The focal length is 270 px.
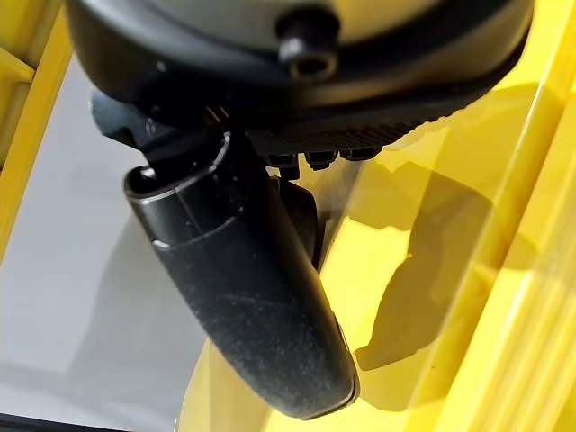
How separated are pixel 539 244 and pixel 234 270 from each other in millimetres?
106

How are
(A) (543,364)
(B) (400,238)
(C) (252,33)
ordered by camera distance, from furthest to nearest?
(B) (400,238) → (A) (543,364) → (C) (252,33)

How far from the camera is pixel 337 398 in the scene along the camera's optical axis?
83mm

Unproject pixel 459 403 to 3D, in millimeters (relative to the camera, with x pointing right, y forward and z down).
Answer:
(63, 99, 65)

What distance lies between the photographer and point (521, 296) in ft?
0.31

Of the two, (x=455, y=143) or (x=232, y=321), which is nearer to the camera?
(x=232, y=321)

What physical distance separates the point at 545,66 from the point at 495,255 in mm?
77

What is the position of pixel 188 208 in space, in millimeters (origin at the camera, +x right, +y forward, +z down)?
(-21, 57, -4)

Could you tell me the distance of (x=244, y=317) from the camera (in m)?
0.07

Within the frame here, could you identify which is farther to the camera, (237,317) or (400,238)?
(400,238)

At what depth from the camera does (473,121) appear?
12.3 centimetres

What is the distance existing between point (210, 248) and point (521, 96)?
13.5 cm

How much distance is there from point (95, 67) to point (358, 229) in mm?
145

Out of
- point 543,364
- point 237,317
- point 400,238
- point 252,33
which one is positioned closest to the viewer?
point 252,33

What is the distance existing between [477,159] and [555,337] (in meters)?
0.07

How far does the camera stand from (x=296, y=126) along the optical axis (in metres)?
0.06

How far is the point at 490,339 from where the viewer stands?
0.319 feet

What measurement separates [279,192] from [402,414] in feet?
0.41

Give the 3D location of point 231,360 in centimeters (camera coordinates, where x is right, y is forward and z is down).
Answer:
(-1.5, 7.4, 3.7)

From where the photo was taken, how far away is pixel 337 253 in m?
0.18

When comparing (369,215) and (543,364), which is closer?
(543,364)

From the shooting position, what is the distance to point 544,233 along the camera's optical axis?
9.4 centimetres

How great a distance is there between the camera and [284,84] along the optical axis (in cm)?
5.2
